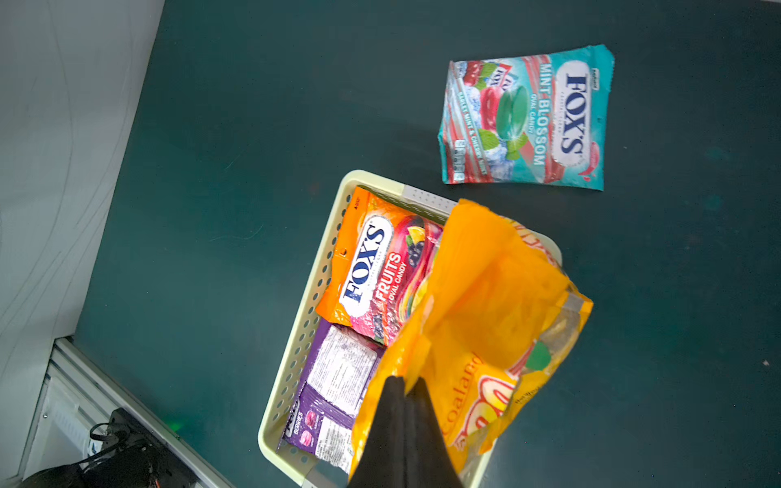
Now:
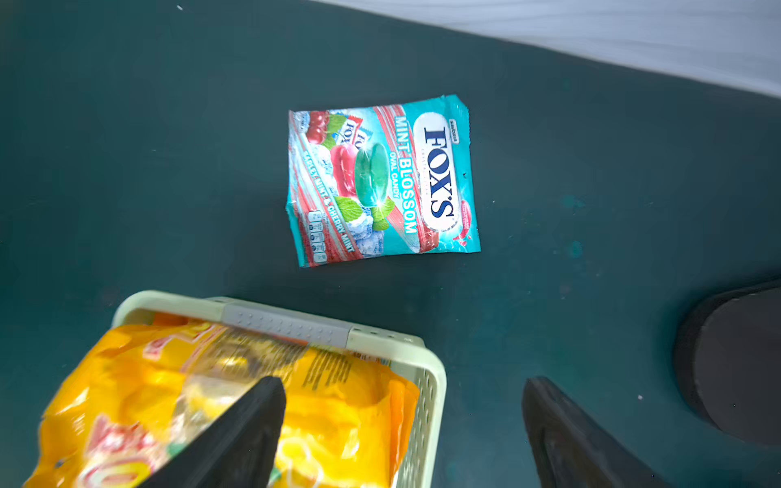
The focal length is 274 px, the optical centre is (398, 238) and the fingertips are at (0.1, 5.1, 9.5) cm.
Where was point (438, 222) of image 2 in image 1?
[566, 157]
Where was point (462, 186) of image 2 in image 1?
[595, 129]
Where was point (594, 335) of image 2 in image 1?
[719, 291]
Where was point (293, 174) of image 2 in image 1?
[447, 110]
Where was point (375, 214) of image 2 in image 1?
[509, 146]
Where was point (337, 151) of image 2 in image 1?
[486, 92]
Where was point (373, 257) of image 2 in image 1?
[502, 182]
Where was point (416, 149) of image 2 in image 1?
[556, 92]
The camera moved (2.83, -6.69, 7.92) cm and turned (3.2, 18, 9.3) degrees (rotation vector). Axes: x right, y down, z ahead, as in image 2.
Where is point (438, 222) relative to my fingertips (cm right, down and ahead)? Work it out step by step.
Match in image 1: (566, 157)
Lens distortion: small, but non-square pixels can throw off triangulation
Depth by eye ≈ 24.6 cm
Right of the camera = (x − centre x) × depth / focal length = (438 − 398) × 24.6 / 274 = 3.6 cm
Down from the camera = (y − centre y) × depth / focal length = (222 − 238) × 24.6 / 274 = -1.4 cm
From the fingertips = (right, down, depth) − fingertips = (3.6, -1.4, 24.6) − (0.1, 5.1, 9.5) = (3.5, -6.5, 15.1) cm
Between the fingers? no
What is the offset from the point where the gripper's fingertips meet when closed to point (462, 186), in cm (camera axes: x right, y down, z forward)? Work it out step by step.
Match in image 1: (595, 129)
Lens distortion: small, but non-square pixels can throw off triangulation
Depth by eye ≈ 25.7 cm
Right of the camera ≈ 6.0 cm
Down from the camera ≈ -4.5 cm
From the fingertips = (right, down, depth) − fingertips = (6.0, -4.5, 25.7) − (0.1, 5.1, 9.5) = (5.9, -9.6, 16.2) cm
Between the fingers? no
